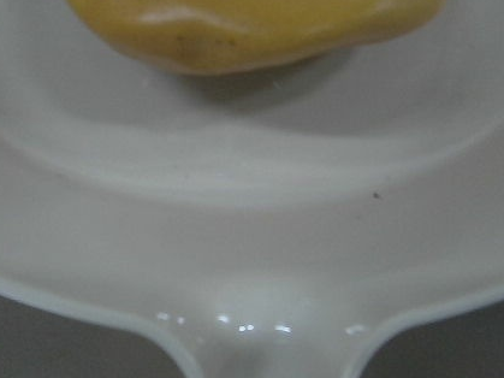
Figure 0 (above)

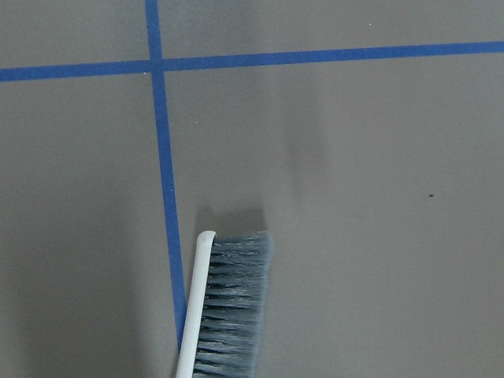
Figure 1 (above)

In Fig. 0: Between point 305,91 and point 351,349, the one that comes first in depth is point 351,349.
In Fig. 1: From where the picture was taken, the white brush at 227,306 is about 297 millimetres away.
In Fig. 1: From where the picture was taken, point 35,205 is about 286 millimetres away.
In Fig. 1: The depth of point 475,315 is 332 millimetres.
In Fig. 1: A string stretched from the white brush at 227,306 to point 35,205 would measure 173 millimetres.
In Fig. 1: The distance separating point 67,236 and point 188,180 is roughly 105 millimetres.
